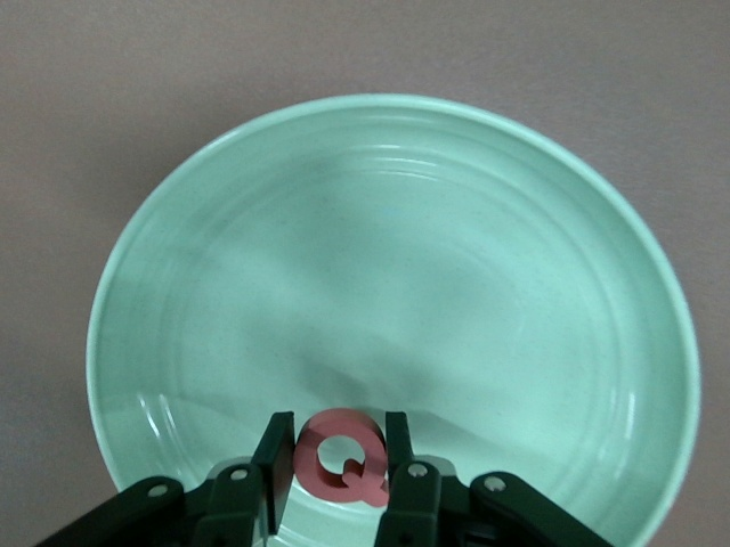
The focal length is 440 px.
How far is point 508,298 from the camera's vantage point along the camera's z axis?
15.3 cm

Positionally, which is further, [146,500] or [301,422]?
[301,422]

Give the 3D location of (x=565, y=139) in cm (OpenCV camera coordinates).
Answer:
(6.5, -4.5, 14.4)

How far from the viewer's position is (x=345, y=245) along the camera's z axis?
0.154 meters

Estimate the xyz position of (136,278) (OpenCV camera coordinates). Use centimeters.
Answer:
(-7.8, 0.1, 14.7)

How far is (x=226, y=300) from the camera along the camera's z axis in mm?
161

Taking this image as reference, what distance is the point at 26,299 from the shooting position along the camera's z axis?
6.87 inches

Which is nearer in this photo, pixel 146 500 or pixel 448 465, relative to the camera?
pixel 146 500

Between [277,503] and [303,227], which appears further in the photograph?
[303,227]

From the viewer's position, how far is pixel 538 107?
14.3 centimetres

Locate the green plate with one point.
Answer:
(171, 285)

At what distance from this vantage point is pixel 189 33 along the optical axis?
14.7 cm

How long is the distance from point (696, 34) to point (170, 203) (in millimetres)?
170

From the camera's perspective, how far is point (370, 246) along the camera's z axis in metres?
0.154

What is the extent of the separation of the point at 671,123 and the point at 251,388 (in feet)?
0.563

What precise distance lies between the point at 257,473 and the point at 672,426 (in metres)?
0.128

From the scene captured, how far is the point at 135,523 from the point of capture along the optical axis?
0.097 m

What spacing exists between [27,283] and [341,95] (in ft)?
0.469
